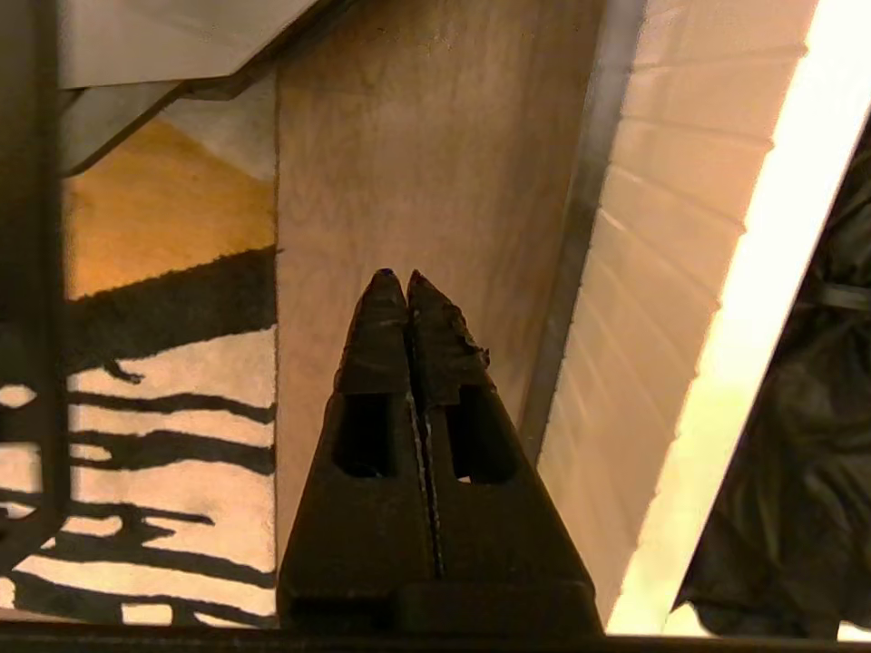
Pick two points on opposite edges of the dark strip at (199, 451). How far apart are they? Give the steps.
Physical size ≈ 21.1 cm
Opposite edges: (105, 449), (274, 454)
Size in pixels = √((274 − 105)² + (454 − 449)²) = 169 px
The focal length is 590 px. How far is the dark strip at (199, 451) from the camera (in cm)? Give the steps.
Depth = focal length × physical size ÷ size in pixels = 590 × 21.1 ÷ 169 = 73.7 cm
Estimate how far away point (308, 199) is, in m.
0.570
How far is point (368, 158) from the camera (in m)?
0.549
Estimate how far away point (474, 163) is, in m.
0.538
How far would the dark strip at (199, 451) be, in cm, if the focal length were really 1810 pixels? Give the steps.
Depth = focal length × physical size ÷ size in pixels = 1810 × 21.1 ÷ 169 = 226.0 cm
